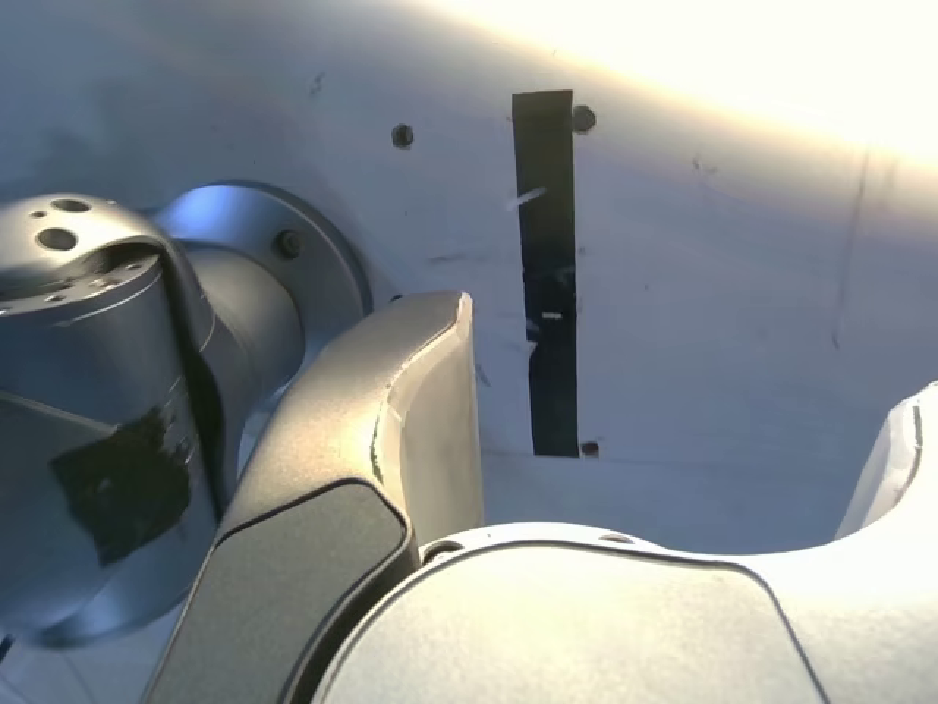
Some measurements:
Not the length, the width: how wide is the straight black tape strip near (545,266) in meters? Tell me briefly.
Width-wise, the straight black tape strip near (545,266) comes in at 0.020 m.

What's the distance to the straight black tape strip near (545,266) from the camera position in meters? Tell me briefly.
In camera coordinates, the straight black tape strip near (545,266) has a depth of 0.221 m.

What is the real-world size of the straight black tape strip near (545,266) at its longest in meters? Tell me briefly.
The longest measurement of the straight black tape strip near (545,266) is around 0.150 m.

